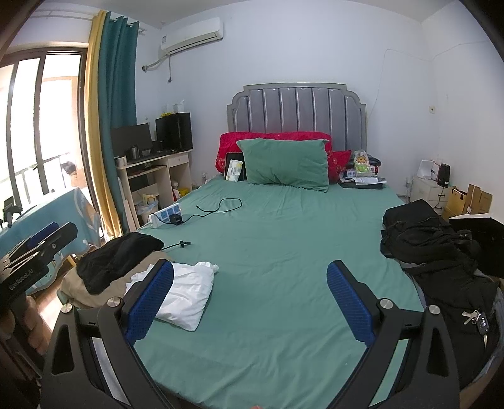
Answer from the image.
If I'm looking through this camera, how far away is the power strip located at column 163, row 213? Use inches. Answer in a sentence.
The estimated depth of the power strip located at column 163, row 213 from the camera is 35.6 inches.
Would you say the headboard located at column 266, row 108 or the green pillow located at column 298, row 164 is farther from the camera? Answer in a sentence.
Seen from the camera, of the headboard located at column 266, row 108 and the green pillow located at column 298, row 164 the further one is the headboard.
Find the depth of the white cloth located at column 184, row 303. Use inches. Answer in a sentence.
The white cloth located at column 184, row 303 is at a depth of 16.4 inches.
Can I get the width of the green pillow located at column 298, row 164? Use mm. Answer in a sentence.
Width-wise, the green pillow located at column 298, row 164 comes in at 320 millimeters.
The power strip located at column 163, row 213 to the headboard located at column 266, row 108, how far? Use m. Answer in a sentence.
Taking depth into account, the power strip located at column 163, row 213 and the headboard located at column 266, row 108 are 1.497 meters apart.
